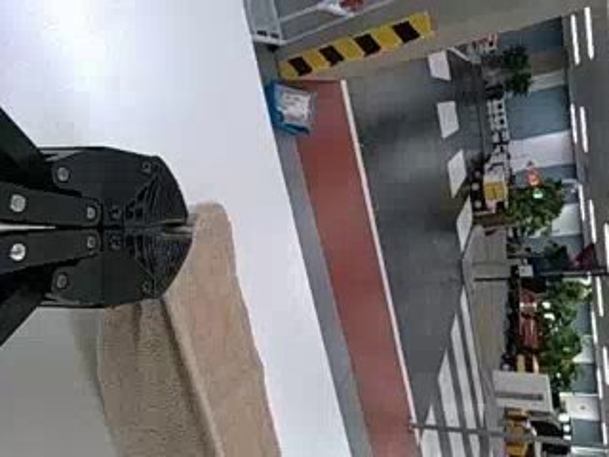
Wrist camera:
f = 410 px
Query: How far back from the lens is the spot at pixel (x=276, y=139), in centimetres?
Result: About 209.7 cm
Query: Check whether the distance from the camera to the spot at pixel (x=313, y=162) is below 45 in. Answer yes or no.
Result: No
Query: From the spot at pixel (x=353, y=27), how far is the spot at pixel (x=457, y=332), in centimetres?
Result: About 480.4 cm
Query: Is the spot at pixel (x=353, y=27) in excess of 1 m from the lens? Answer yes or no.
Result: Yes
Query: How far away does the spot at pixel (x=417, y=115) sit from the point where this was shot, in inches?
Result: About 197.9 in
